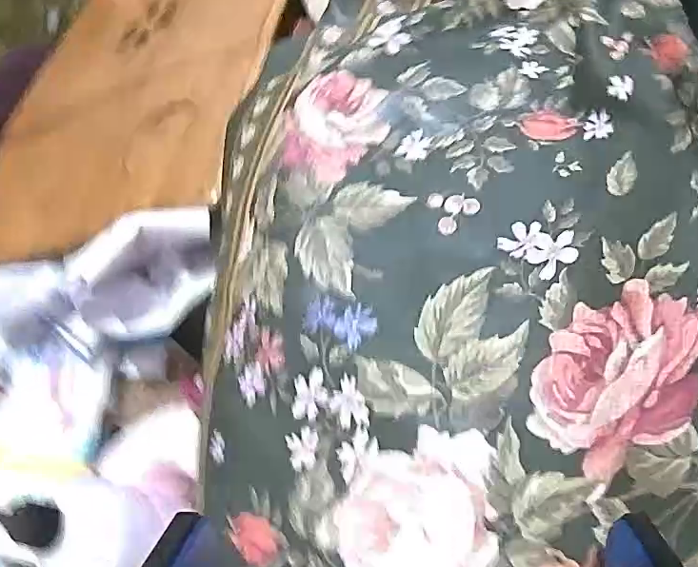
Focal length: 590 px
The distance from the camera to the surface at 229,345 is 22.8 centimetres.
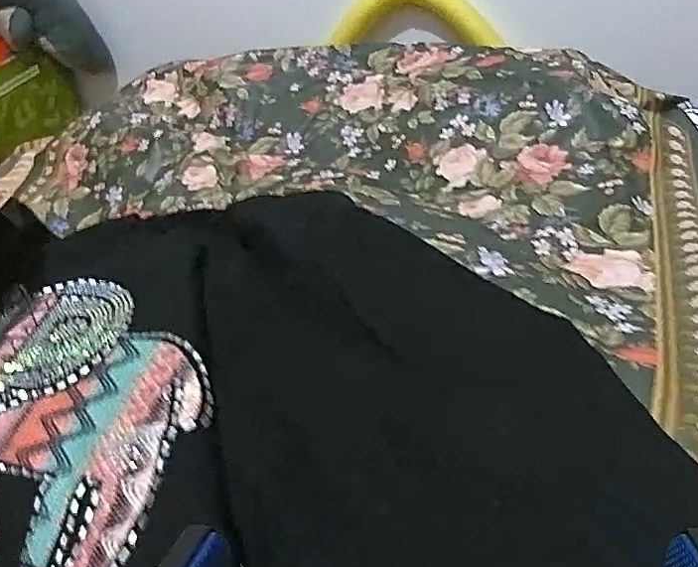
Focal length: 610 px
The distance from the camera to the surface at 610,462 is 17.3 centimetres.
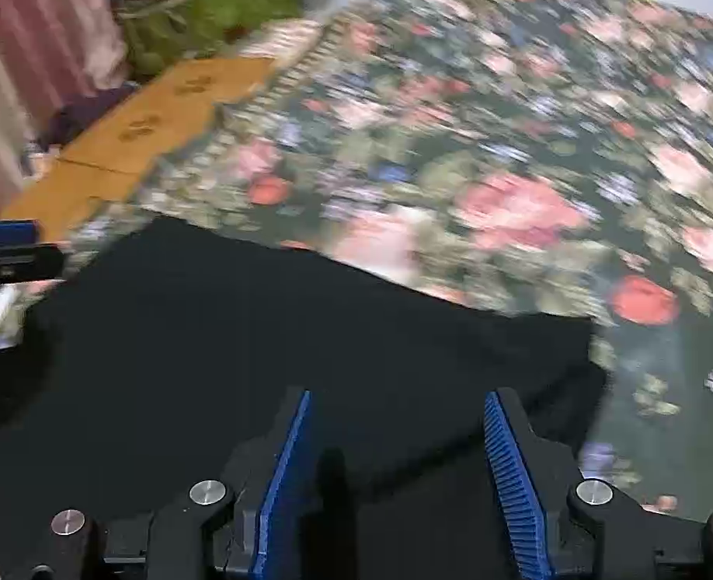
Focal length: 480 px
The distance from the camera to the surface at 219,293 is 23.4 centimetres.
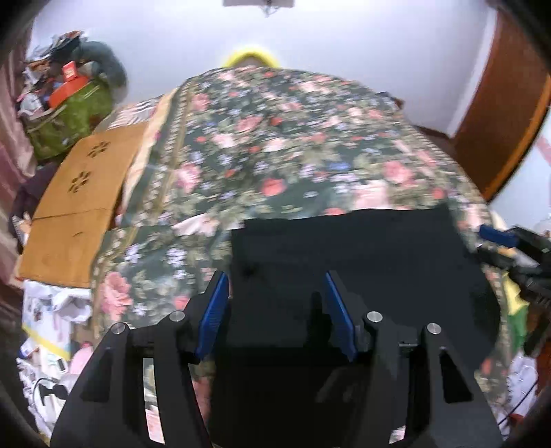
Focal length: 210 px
The distance from the camera to the surface at 240,332 is 14.3 centimetres.
